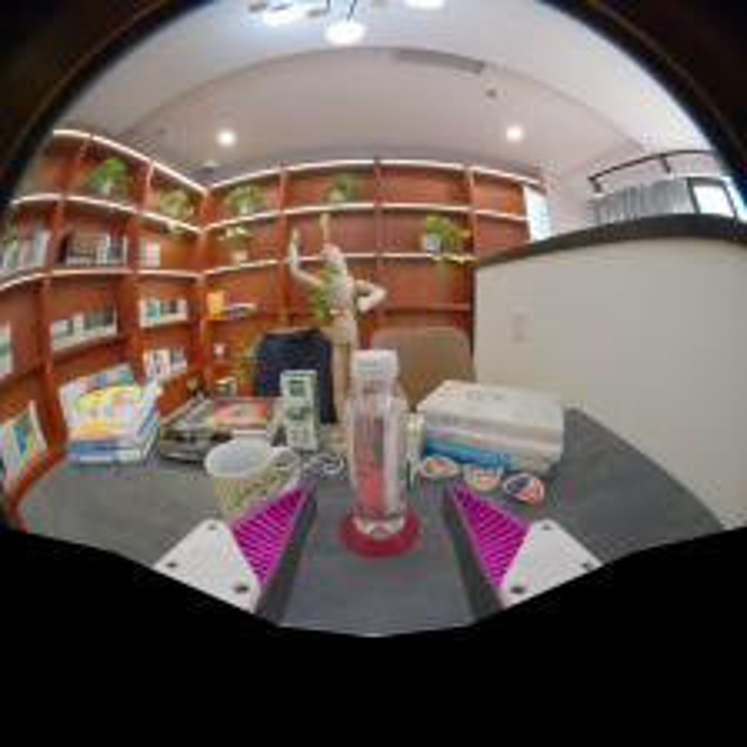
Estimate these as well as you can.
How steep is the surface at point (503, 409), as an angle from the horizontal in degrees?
1 degree
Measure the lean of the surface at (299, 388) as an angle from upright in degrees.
7 degrees
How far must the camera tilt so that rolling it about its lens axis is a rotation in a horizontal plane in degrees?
75 degrees
